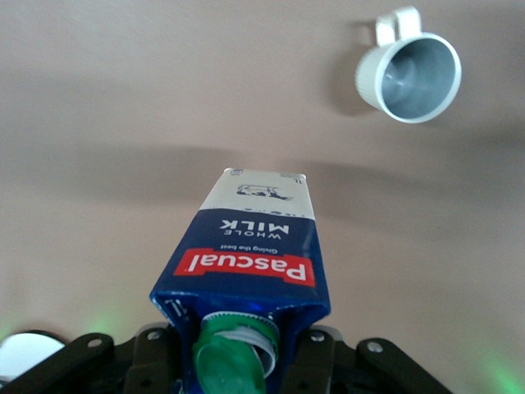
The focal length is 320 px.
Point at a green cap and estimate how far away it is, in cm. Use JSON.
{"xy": [226, 360], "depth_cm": 10.8}
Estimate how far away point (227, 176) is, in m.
0.225
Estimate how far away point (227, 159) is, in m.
0.448
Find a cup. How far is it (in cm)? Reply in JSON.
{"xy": [407, 77], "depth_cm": 40.2}
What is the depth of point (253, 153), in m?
0.444
